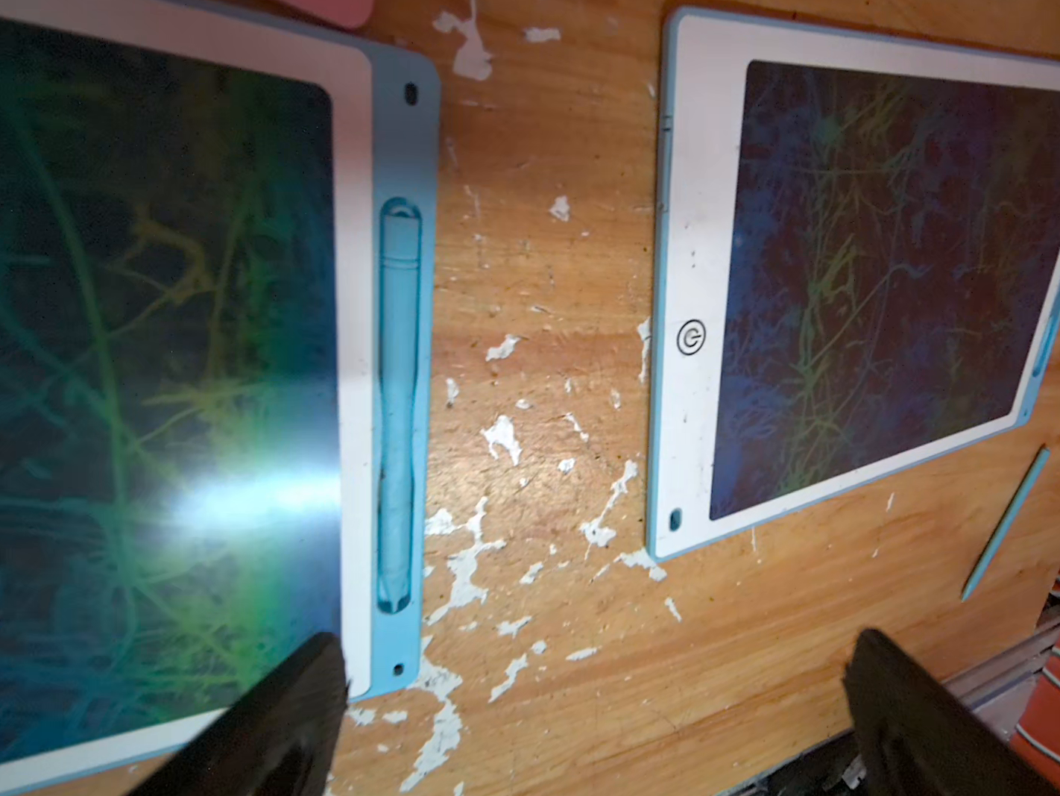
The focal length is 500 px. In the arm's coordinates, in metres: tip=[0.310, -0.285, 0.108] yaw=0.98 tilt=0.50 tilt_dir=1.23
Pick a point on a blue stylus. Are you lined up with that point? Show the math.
Blue stylus: at (399, 403)
Going straight down, the gripper lands at: (471, 453)
Gap right in the picture: about -0.020 m
Gap up in the picture: about 0.021 m
Picture right, in the arm's axes = (cos(yaw), sin(yaw)) = (cos(0.98), sin(0.98)) = (0.557, 0.830)
Picture up, in the arm's axes = (-sin(yaw), cos(yaw)) = (-0.830, 0.557)
Move = gap right * picture right + gap up * picture up = -0.020 * (0.557, 0.830) + 0.021 * (-0.830, 0.557) = (-0.029, -0.005) m
New position = tip + move = (0.310, -0.285) + (-0.029, -0.005) = (0.281, -0.290) m
Distance to move = sqrt((-0.029)^2 + (-0.005)^2) = 0.029 m
Lined up (within 0.02 m)? 0.029 >= 0.02, so no
